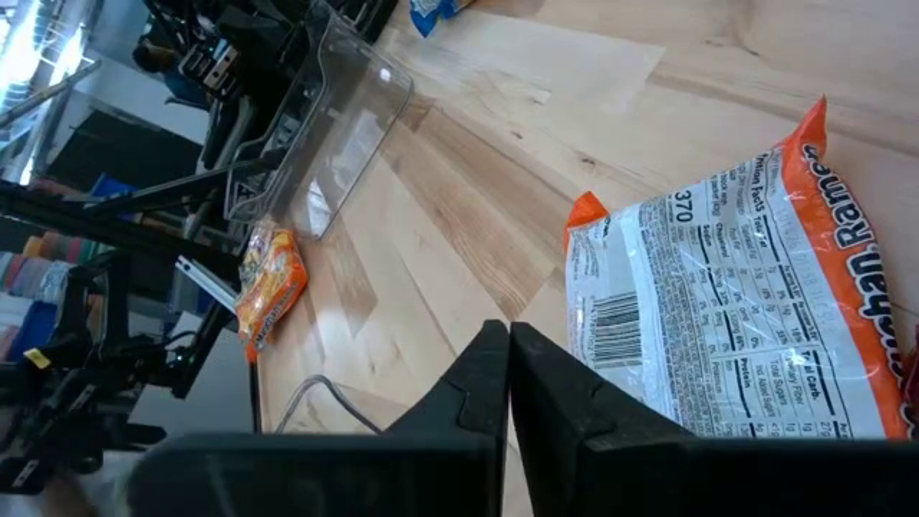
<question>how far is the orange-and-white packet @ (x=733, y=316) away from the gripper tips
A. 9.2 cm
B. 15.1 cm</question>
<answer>A</answer>
